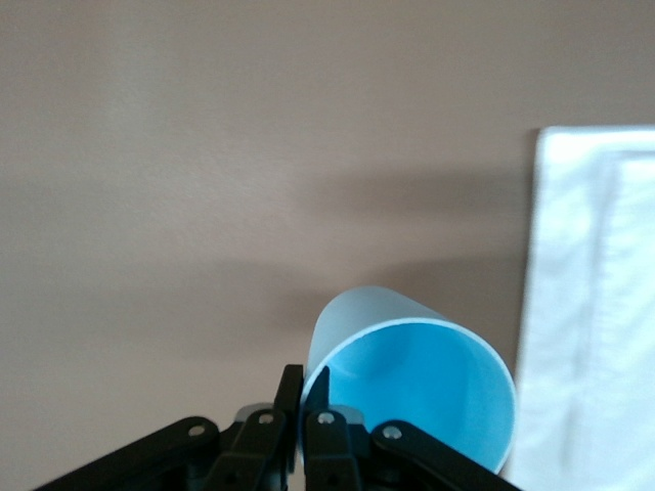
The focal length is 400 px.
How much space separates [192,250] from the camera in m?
0.279

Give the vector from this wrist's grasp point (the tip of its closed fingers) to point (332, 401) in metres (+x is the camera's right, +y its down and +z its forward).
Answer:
(0.011, 0.014, 0.035)

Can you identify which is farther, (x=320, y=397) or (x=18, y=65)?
(x=18, y=65)

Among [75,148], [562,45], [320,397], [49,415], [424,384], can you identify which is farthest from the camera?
[49,415]

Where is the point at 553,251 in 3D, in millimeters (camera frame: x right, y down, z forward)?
(151, 1, 268)

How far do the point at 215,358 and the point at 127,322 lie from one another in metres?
0.069

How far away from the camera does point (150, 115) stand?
268mm

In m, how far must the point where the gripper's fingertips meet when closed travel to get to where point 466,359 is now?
0.072

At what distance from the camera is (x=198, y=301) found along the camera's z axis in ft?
0.932

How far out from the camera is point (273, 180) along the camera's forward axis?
27.1cm

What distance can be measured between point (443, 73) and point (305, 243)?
0.145 m

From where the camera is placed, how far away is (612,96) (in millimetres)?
254

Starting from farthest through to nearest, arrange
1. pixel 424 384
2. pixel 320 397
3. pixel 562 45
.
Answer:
pixel 562 45, pixel 424 384, pixel 320 397

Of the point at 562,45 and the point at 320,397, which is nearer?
the point at 320,397

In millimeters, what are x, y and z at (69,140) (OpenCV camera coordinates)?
(-181, -76, 273)

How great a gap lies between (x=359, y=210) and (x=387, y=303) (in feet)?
0.334

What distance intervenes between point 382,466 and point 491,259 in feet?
0.652

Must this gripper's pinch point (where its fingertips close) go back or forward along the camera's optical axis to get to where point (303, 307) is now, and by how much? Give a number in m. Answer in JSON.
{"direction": "forward", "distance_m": 0.117}

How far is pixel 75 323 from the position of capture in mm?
290

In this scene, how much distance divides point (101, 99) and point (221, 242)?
126mm

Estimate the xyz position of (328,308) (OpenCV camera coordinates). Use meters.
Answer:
(-0.001, 0.032, 0.214)

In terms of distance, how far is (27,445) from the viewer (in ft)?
0.999

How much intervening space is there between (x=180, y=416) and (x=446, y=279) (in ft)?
0.725

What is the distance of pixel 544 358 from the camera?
27.8 cm

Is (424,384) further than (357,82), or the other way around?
(357,82)

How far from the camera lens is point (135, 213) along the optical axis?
27.7cm

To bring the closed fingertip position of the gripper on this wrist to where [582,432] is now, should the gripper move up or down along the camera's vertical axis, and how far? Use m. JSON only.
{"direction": "down", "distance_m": 0.069}
